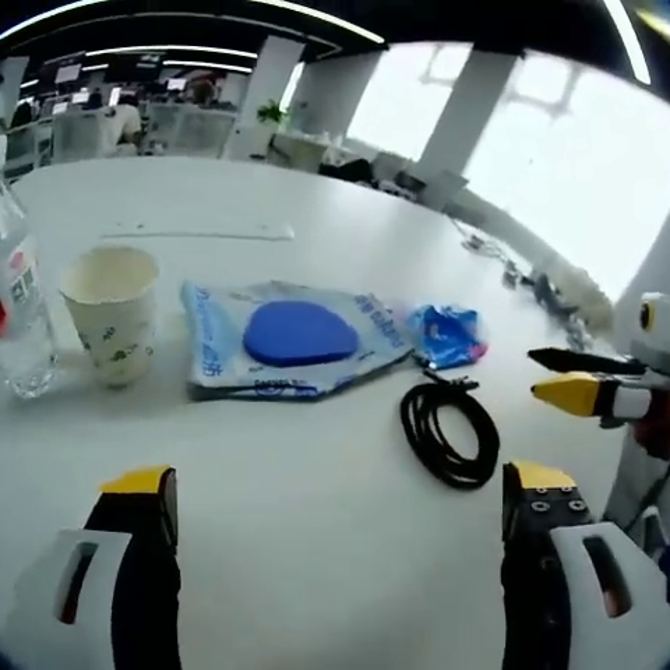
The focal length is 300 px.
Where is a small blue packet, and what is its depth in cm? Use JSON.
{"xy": [447, 334], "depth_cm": 35.6}
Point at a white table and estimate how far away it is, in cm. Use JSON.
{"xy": [316, 545], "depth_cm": 14.8}
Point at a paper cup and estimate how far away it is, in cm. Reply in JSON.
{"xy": [115, 313], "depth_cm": 13.3}
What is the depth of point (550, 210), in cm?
162.7
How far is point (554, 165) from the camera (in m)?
1.474
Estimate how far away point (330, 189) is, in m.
0.801
